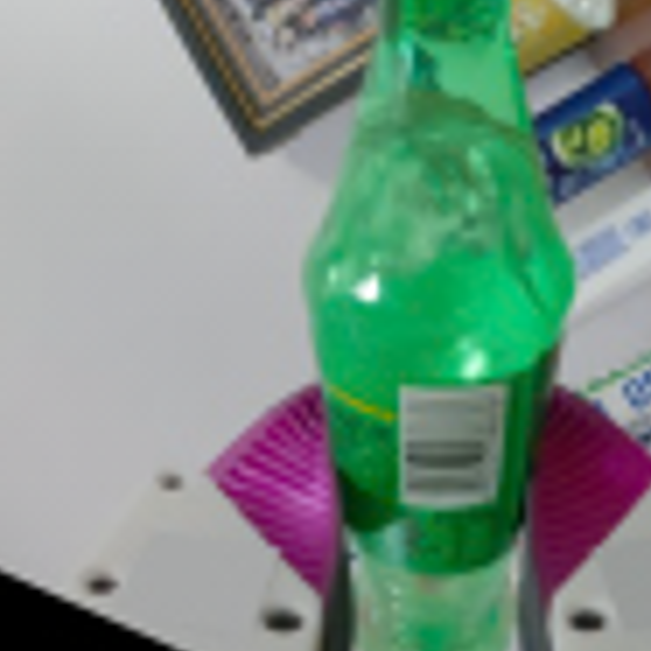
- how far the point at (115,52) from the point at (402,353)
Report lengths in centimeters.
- 69.5 centimeters
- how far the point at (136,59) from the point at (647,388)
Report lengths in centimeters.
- 63.0 centimeters
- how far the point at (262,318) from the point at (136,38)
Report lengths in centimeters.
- 36.6 centimeters
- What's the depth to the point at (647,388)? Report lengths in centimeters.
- 39.3 centimeters
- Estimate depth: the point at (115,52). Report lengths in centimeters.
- 65.3 centimeters
